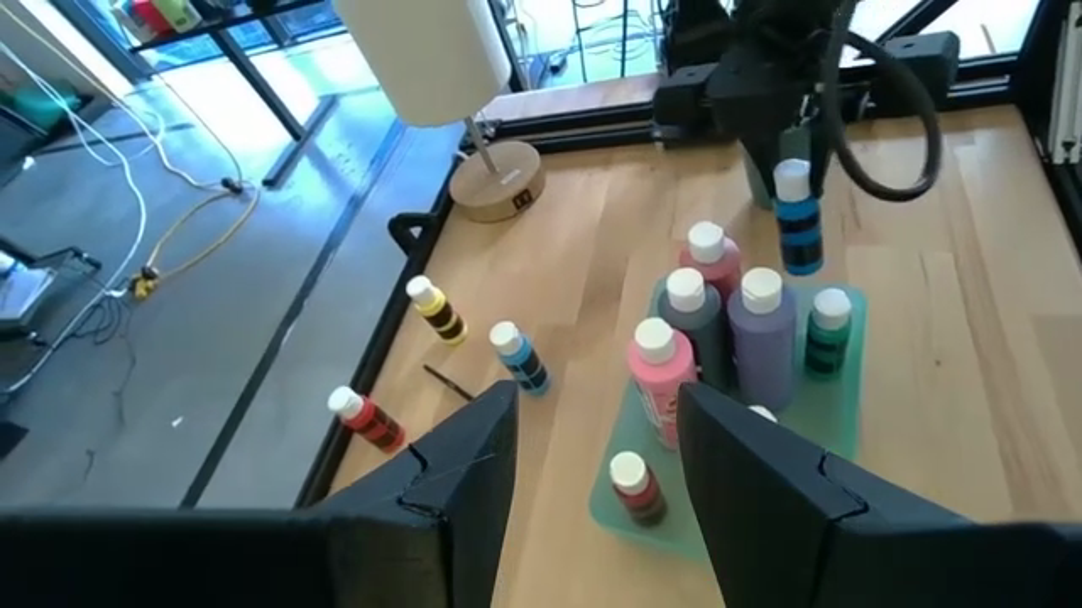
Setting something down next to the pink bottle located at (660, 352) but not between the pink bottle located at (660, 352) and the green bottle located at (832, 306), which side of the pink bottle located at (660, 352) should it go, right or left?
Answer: Left
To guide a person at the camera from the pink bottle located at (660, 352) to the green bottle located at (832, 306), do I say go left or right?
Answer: Right
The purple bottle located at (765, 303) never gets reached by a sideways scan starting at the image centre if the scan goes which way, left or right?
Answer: Left
